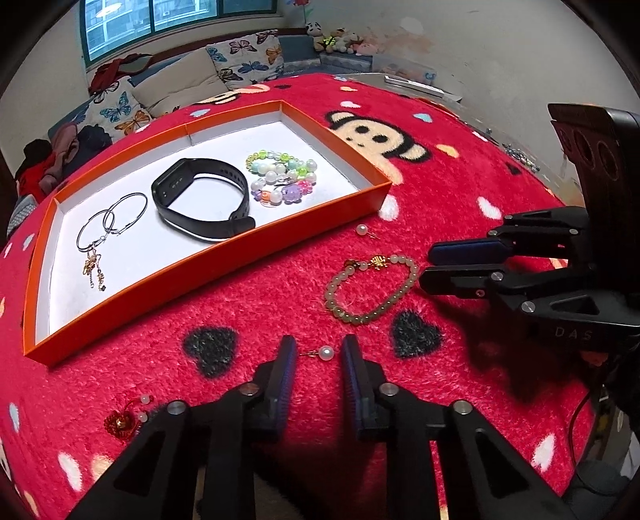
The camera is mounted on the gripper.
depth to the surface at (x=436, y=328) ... 13.6 centimeters
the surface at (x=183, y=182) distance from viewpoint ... 17.5 centimeters
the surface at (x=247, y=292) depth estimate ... 14.2 centimeters
